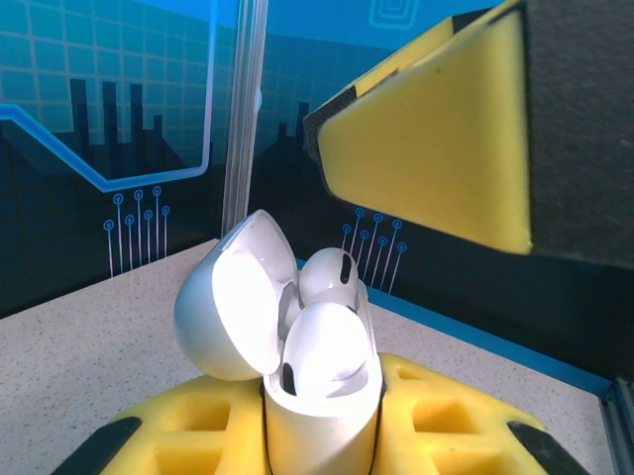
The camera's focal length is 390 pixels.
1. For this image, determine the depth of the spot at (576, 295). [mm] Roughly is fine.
577
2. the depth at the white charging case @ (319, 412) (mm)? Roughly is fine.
60
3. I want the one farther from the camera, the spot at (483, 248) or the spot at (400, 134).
spot at (483, 248)
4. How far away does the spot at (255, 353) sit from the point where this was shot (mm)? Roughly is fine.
62
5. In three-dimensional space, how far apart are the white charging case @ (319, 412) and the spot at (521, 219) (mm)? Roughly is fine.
42
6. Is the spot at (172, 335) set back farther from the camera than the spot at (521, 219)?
yes
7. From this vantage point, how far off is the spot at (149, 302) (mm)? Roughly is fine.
570
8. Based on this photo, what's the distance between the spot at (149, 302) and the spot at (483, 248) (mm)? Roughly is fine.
529
